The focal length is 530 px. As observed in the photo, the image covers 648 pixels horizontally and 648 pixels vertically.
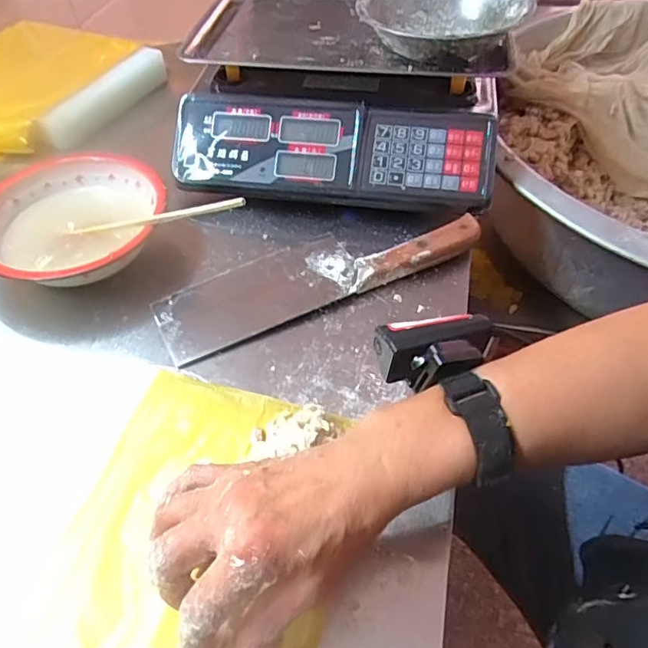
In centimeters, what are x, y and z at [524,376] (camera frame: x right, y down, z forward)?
(11.1, 2.9, 29.4)

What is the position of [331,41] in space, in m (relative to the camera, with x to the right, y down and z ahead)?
(0.008, -0.303, 0.568)

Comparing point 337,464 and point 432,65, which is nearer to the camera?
point 337,464

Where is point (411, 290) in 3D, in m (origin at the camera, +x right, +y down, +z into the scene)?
(0.078, -0.030, 0.477)

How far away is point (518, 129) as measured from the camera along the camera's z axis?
2.327 ft

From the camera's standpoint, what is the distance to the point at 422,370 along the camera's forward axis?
1.029 feet

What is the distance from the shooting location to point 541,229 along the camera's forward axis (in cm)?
60.4

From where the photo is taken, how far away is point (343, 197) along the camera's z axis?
52.1cm

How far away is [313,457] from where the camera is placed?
28.7cm

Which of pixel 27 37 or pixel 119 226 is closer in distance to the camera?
pixel 119 226

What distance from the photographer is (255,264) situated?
49.3cm

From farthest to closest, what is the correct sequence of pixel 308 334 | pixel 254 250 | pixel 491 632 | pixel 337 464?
pixel 491 632
pixel 254 250
pixel 308 334
pixel 337 464

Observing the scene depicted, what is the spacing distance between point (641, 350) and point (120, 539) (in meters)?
0.329

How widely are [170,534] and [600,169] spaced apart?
28.45 inches

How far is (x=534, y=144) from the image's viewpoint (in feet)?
2.281

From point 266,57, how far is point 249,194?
0.141m

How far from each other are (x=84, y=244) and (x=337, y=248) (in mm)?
233

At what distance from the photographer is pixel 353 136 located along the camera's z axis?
1.698 ft

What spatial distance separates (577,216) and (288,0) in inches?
16.81

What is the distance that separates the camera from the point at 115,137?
681mm

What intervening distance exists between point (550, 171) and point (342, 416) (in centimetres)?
49.8

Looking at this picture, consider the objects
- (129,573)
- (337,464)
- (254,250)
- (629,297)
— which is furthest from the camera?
(629,297)
